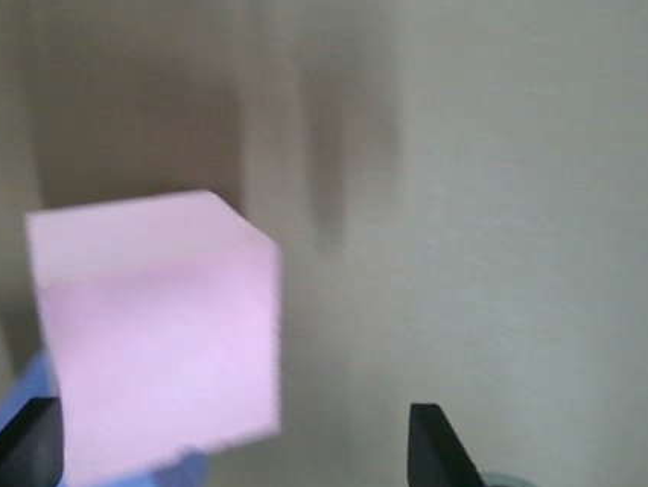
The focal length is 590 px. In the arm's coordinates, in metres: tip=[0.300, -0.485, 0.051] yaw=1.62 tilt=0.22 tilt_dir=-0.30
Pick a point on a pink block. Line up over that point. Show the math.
Pink block: pixel (158, 286)
Where the gripper would land: (238, 423)
Gap right in the image ~ -0.018 m
Gap up in the image ~ 0.046 m
Image right, in the arm's axes = (cos(yaw), sin(yaw)) = (cos(1.62), sin(1.62)) = (-0.049, 0.999)
Image up, in the arm's axes = (-sin(yaw), cos(yaw)) = (-0.999, -0.049)
Move = gap right * image right + gap up * image up = -0.018 * (-0.049, 0.999) + 0.046 * (-0.999, -0.049) = (-0.045, -0.020) m
Goal = tip + move = (0.300, -0.485) + (-0.045, -0.020) = (0.255, -0.505) m
Length of the move = sqrt((-0.045)**2 + (-0.020)**2) = 0.049 m
Lined up before the move (within 0.02 m)? 0.049 >= 0.02, so no
